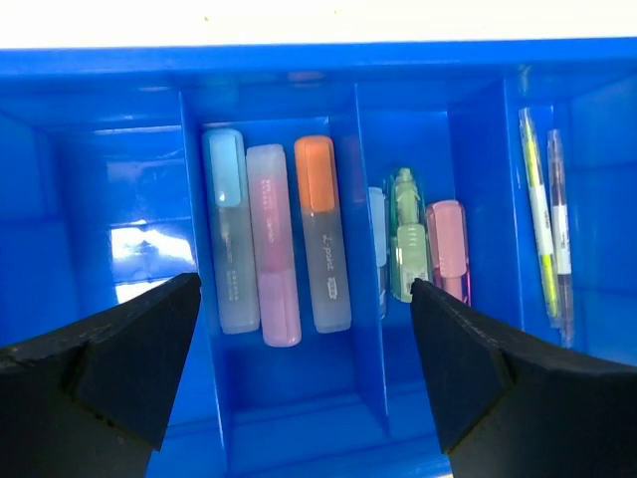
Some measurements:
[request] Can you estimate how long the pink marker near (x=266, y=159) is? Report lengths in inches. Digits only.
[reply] 4.6
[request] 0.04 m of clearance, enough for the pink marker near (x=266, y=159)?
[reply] Yes
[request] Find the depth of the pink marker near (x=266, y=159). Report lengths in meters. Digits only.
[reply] 0.222
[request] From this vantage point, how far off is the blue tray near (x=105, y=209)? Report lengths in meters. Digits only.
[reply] 0.223
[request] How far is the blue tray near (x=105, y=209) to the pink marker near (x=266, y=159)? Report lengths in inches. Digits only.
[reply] 3.8
